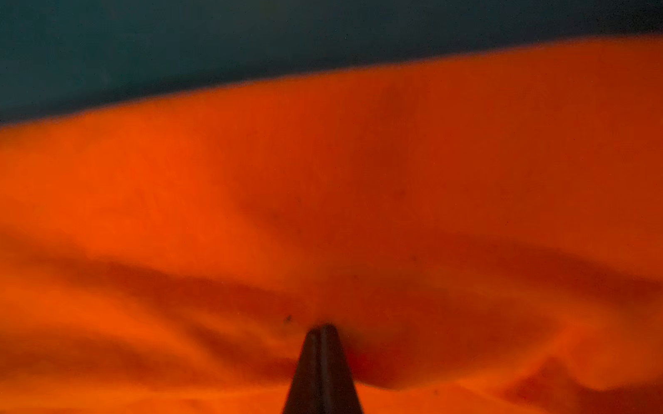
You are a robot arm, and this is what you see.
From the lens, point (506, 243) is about 0.095 m away.
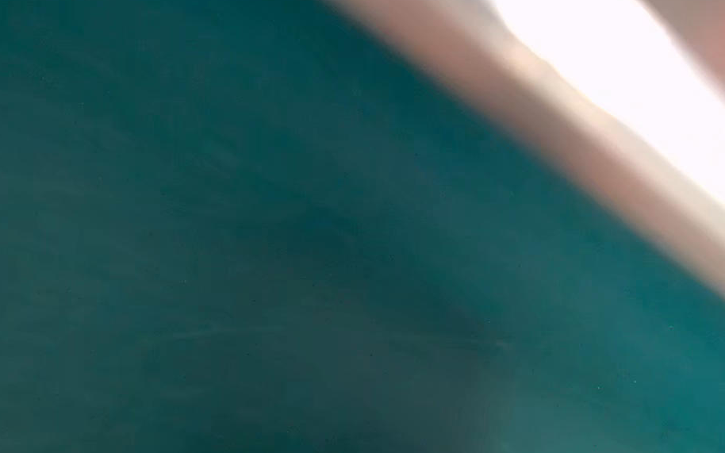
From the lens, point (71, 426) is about 0.096 m away.
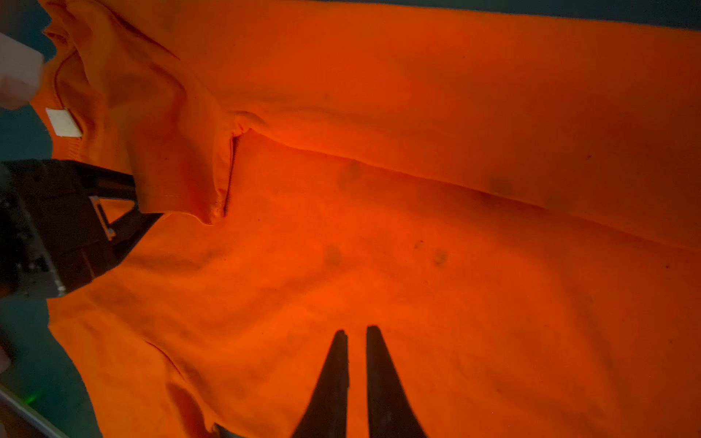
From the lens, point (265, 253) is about 0.199 m away.
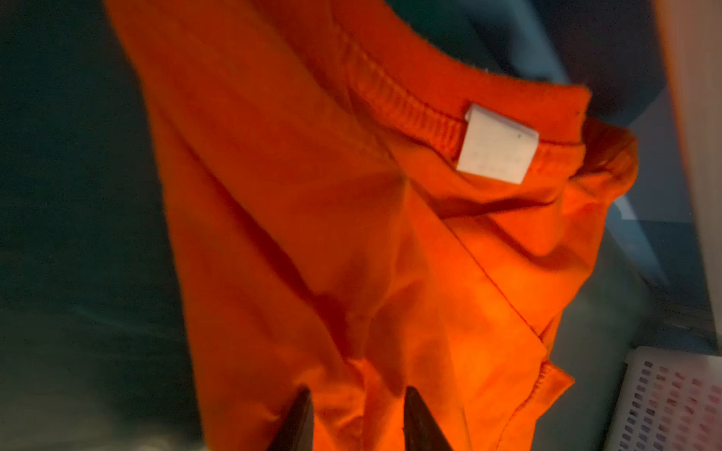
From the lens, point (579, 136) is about 0.105 m away.
